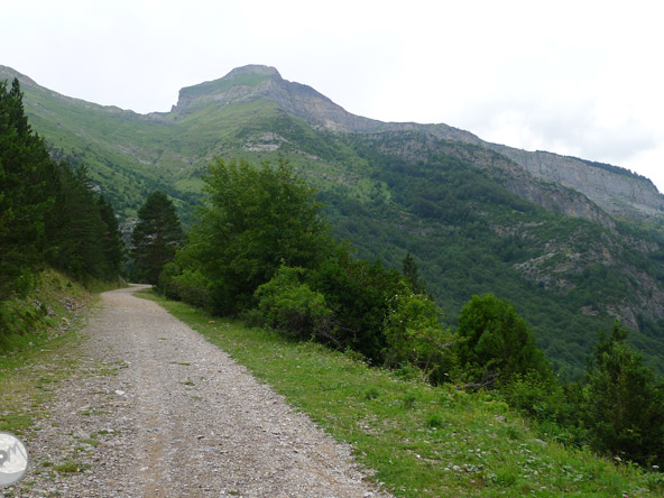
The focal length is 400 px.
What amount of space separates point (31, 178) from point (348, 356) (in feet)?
82.4

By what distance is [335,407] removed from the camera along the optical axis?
11.1 m

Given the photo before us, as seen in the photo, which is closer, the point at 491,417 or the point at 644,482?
the point at 644,482

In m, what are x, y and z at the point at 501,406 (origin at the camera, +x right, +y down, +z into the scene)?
(5.40, 5.01, 12.76)

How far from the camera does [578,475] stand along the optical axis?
287 inches

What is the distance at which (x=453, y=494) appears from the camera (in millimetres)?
6457

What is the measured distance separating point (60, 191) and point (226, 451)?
3794cm

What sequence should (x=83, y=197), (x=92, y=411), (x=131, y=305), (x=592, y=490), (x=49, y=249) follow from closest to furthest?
(x=592, y=490) → (x=92, y=411) → (x=49, y=249) → (x=131, y=305) → (x=83, y=197)

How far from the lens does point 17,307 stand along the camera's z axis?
800 inches

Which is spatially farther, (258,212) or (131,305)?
(131,305)

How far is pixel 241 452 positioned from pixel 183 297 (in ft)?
128

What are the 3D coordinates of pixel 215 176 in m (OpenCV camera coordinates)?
(-10.08, -6.28, 34.69)

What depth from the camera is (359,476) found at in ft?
23.5

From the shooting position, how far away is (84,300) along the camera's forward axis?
38.7 m

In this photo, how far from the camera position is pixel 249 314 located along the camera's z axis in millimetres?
28232

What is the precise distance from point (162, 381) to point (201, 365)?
3004mm

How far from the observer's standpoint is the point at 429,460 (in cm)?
782

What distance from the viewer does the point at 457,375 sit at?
2196 centimetres

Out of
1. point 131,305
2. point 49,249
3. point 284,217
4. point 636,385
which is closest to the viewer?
point 636,385

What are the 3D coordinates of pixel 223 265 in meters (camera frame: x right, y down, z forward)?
(-8.65, 1.30, 31.90)

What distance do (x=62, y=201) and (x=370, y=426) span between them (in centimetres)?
3776

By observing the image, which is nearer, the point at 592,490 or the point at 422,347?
the point at 592,490

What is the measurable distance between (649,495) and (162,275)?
60.8 m
